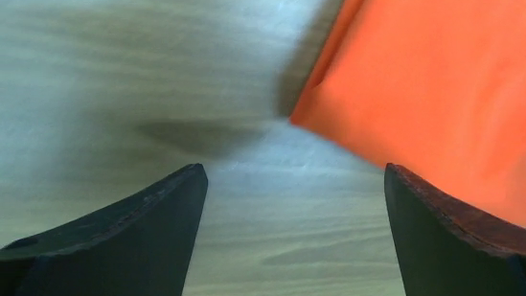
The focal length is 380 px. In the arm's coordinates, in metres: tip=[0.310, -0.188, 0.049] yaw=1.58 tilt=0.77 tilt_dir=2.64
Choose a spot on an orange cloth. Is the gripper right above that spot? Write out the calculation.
Orange cloth: at (467, 56)
Going straight down, the gripper lands at: (264, 148)
Gap right in the picture ≈ 0.121 m
Gap up in the picture ≈ 0.041 m
Picture right, in the arm's axes = (cos(yaw), sin(yaw)) = (cos(1.58), sin(1.58)) = (-0.009, 1.000)
Picture up, in the arm's axes = (-sin(yaw), cos(yaw)) = (-1.000, -0.009)
Move = gap right × picture right + gap up × picture up = 0.121 × (-0.009, 1.000) + 0.041 × (-1.000, -0.009) = (-0.042, 0.121) m
Goal = tip + move = (0.310, -0.188) + (-0.042, 0.121) = (0.268, -0.067) m
Length of the move = √((-0.042)² + 0.121²) = 0.128 m
Lined up (within 0.02 m)? 0.128 ≥ 0.02, so no
